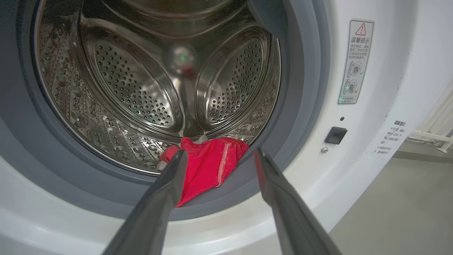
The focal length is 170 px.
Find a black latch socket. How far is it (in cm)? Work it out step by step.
Position in the image: (336, 135)
Opposite edges: (331, 143), (340, 127)
Apparent size = √((340 - 331)² + (143 - 127)²) = 18 px
Physical size ≈ 2.2 cm
Depth = focal length · physical size / apparent size = 170 · 2.2 / 18 = 20.8 cm
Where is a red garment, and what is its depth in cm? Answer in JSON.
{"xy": [207, 166], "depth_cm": 24.3}
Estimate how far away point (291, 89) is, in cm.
18.6
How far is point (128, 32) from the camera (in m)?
0.410
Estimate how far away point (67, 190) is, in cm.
18.3
